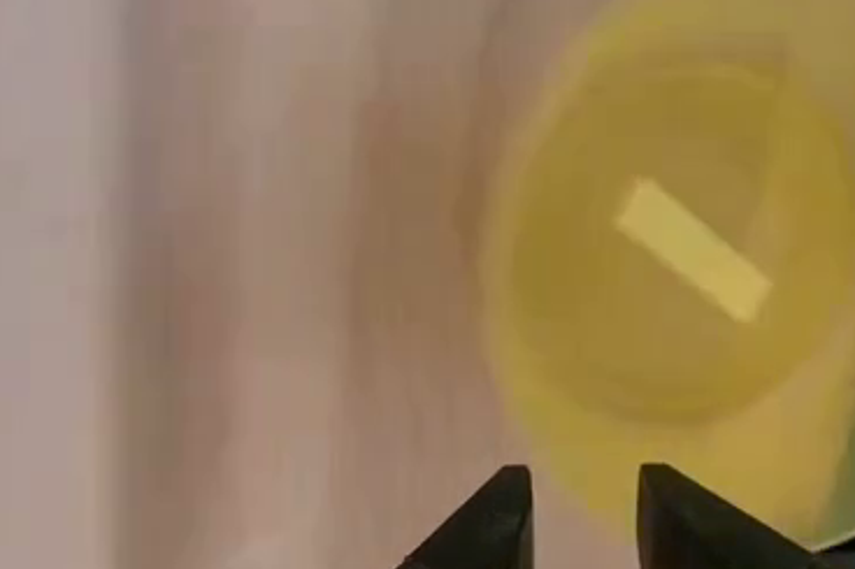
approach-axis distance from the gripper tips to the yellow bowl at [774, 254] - 8.8 cm
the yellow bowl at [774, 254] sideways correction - Right by 5.2 cm
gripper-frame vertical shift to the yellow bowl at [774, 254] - Up by 2.0 cm
